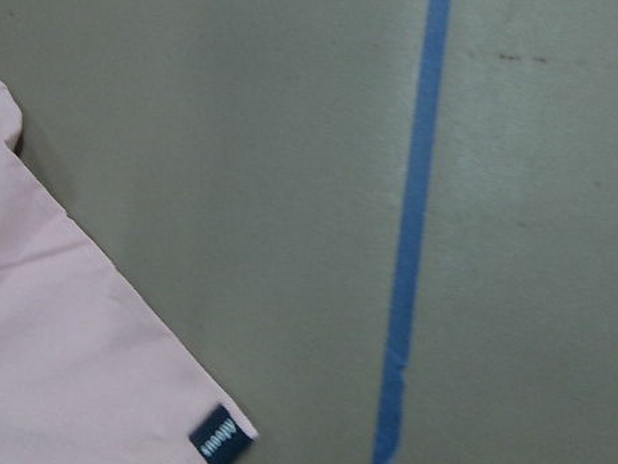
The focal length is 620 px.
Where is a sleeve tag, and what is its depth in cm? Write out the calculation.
Pixel: (221, 439)
Opposite edges: (204, 420), (236, 459)
Span in the image = sqrt((236 - 204)**2 + (459 - 420)**2) = 50 px
True span ~ 2.1 cm
Distance = focal length * true span / span in the image = 620 * 2.1 / 50 = 26.0 cm
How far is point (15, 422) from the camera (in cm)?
26.6
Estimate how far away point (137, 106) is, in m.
0.30
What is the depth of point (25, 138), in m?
0.30
